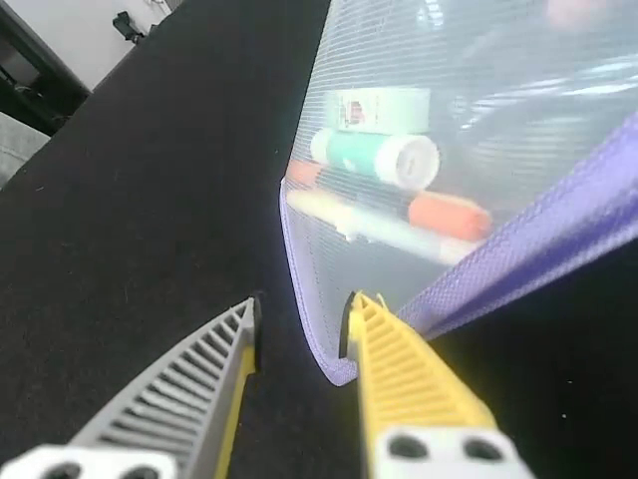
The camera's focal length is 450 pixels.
in the picture how much farther away the surface at <288, 27> is than the surface at <482, 386> about 180mm
in the picture how much farther away the surface at <273, 50> is than the surface at <515, 407> about 181mm
Straight-line distance, the surface at <21, 298> to the surface at <273, 50>? about 271mm
Can you tell how far the surface at <63, 334> is from the camera? about 303mm
Guess how far the surface at <277, 175> is from the lens. about 302mm
What's the depth to the surface at <21, 298>? about 335mm
